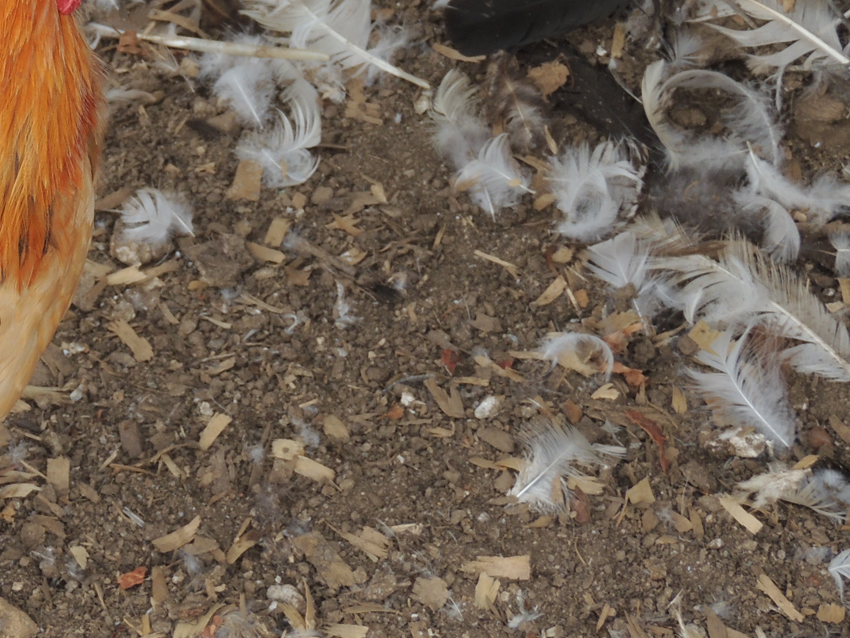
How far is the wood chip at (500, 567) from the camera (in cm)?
204.5
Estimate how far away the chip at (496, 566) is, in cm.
204.5
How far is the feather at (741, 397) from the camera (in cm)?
215.4
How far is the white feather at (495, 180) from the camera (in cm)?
229.4
